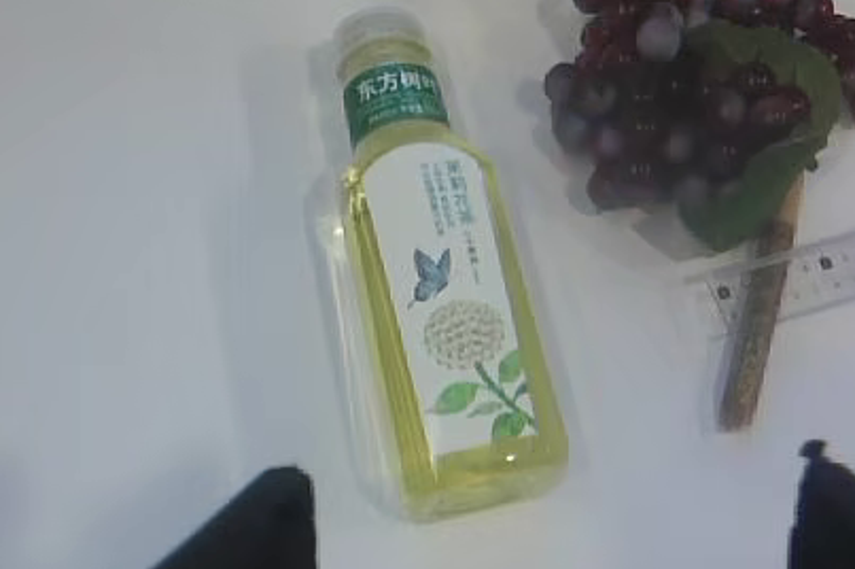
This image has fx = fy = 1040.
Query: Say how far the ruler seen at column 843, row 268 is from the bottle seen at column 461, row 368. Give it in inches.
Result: 7.9
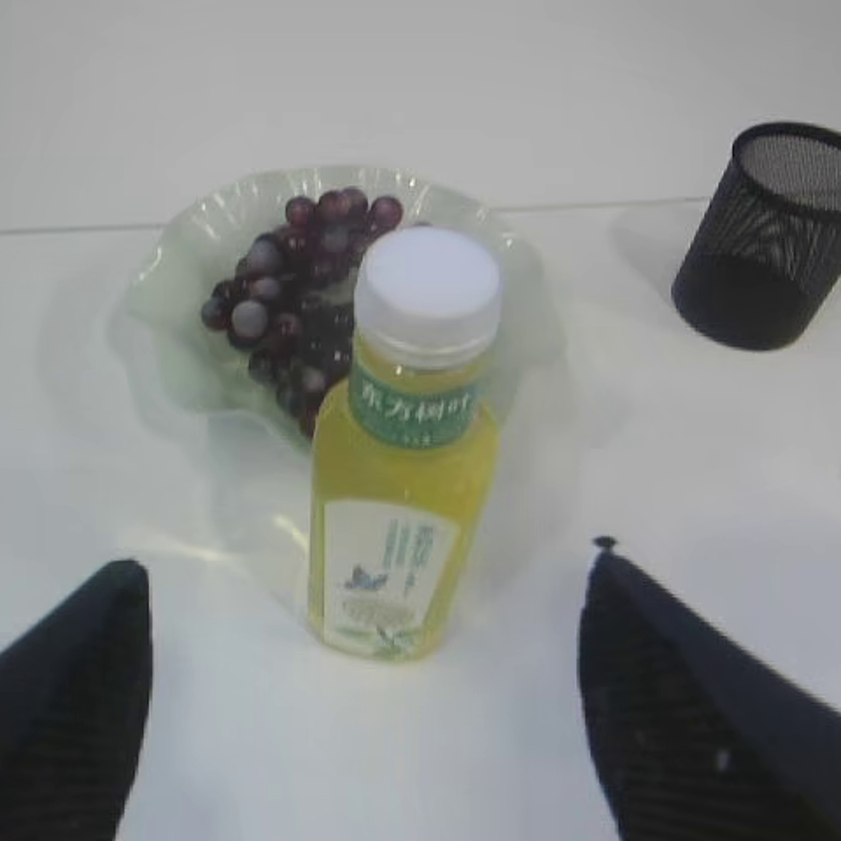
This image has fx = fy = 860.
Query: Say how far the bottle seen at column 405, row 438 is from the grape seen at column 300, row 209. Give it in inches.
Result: 9.1
